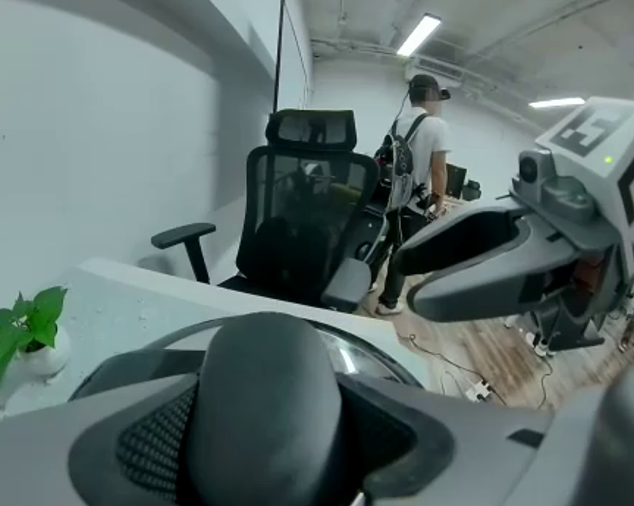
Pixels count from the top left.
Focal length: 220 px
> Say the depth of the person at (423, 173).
46.8 inches
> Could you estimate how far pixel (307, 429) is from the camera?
2.9 inches
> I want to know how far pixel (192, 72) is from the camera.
25.5 inches
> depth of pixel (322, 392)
3.5 inches
